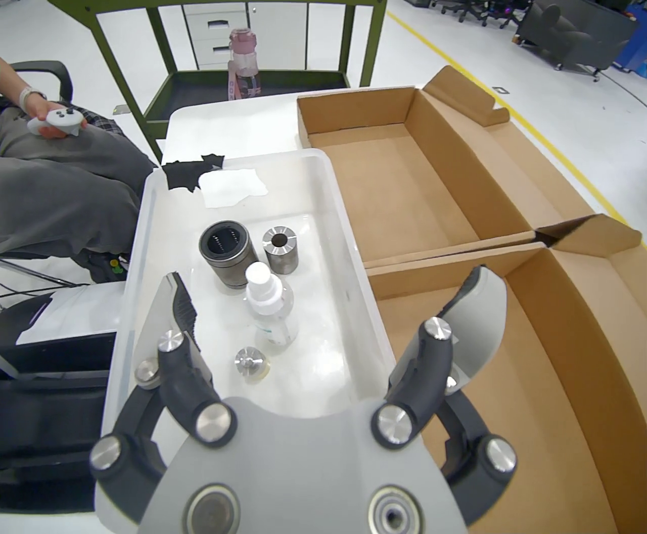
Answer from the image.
(1) Please verify whether the lens is less than 10 centimetres from the tray @ (342, 213). (yes/no)
Solution: No
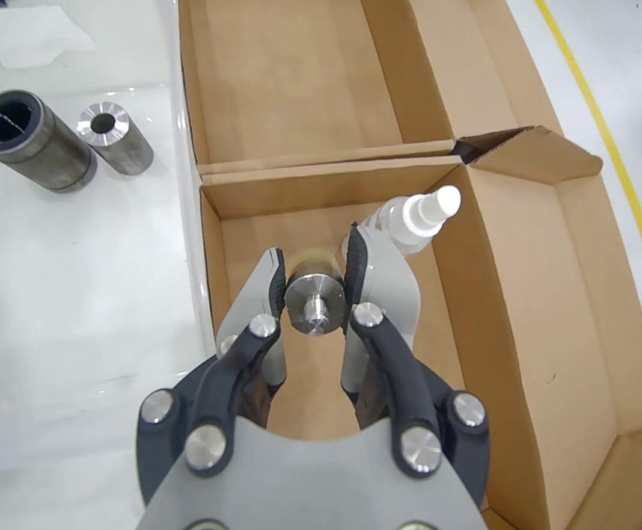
(2) Please verify whether the lens is less than 50 centimetres from the spot at (416, 178). (yes/no)
Solution: Yes
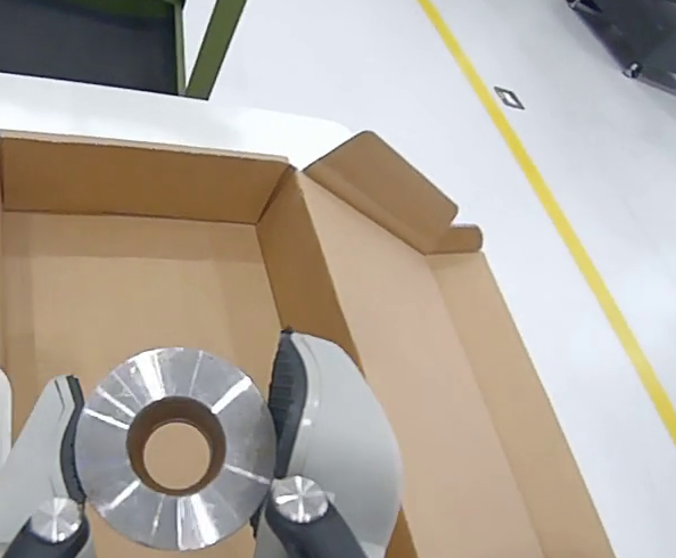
(3) Please verify whether the lens is less than 90 centimetres from the spot at (533, 323). (yes/no)
Solution: No
